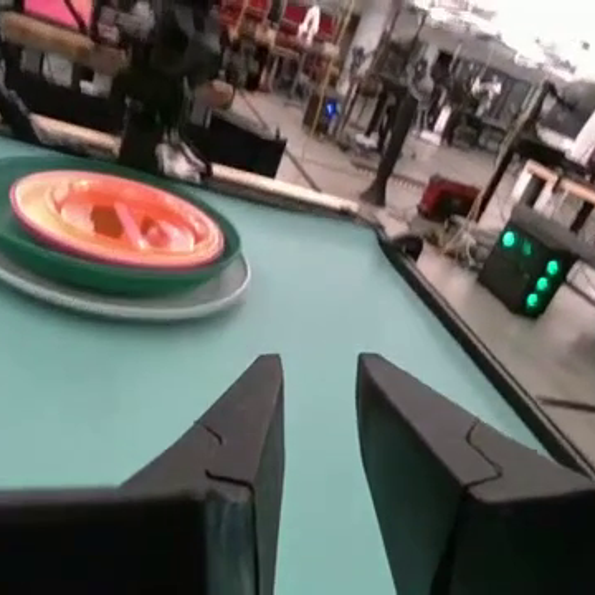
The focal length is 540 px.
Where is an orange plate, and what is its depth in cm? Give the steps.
Position in the image: (104, 217)
Edge pixels: (12, 200), (223, 240)
Size in the image = sqrt((223 - 12)^2 + (240 - 200)^2) = 215 px
Real size ≈ 18.8 cm
Depth = focal length * real size / size in the image = 540 * 18.8 / 215 = 47.2 cm
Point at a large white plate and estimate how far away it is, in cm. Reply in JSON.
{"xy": [215, 296], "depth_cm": 46.4}
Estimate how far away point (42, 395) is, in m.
0.312
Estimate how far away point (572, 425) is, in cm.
237.0
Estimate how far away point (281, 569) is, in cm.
26.2
